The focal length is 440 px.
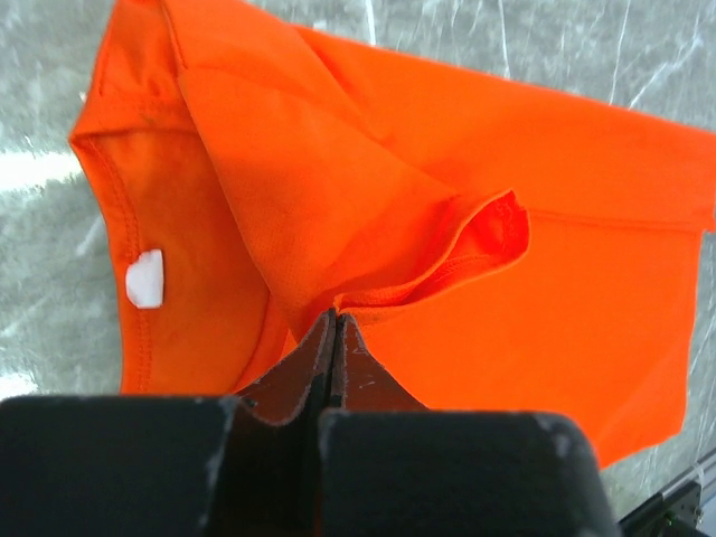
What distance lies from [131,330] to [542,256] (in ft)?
0.964

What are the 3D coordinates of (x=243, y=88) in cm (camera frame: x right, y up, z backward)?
(-5.0, 8.0, -19.1)

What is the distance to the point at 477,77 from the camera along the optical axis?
279 millimetres

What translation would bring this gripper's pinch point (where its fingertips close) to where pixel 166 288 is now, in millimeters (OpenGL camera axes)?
(-84, 10, -56)

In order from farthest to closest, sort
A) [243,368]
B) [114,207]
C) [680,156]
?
[680,156]
[243,368]
[114,207]

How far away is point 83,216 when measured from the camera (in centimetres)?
19.0

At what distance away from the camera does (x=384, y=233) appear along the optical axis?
229 mm

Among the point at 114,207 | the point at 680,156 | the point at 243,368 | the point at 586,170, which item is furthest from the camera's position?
the point at 680,156

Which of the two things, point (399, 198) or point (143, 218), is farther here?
point (399, 198)

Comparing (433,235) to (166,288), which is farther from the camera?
(433,235)

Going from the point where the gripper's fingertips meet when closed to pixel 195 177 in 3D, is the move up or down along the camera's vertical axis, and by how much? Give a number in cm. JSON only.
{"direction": "up", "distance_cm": 6.2}

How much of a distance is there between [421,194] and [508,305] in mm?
133

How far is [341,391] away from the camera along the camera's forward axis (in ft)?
0.273

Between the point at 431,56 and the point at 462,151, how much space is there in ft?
0.202

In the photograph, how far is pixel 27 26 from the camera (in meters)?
0.172

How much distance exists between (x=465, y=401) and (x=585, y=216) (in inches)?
7.25

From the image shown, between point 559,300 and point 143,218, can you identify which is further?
point 559,300

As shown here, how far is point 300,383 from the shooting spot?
8.7cm

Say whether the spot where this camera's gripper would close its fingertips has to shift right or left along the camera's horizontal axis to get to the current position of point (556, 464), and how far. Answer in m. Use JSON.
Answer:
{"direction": "right", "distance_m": 0.020}

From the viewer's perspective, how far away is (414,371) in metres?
0.295

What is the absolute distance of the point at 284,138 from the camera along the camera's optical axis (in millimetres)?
199

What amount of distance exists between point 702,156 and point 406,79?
0.376m

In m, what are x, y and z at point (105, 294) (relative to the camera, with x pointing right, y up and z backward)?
(-0.115, -0.011, -0.199)

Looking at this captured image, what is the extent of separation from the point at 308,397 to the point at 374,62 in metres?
0.216

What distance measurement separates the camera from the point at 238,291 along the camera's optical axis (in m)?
0.223

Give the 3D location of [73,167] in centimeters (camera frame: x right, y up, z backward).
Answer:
(-12.1, 4.5, -18.5)

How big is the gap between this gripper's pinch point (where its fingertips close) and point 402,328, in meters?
0.143
